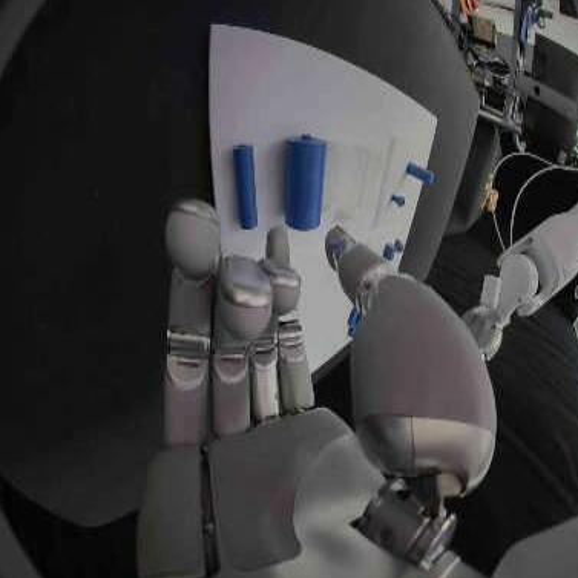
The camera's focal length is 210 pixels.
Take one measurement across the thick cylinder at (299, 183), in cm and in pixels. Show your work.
Physical span ≈ 3.3 cm
Endpoints: (282, 183), (324, 183)
Span in the image = 324 − 282 = 42 px
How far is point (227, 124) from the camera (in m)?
0.11
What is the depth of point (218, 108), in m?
0.10
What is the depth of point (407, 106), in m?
0.21
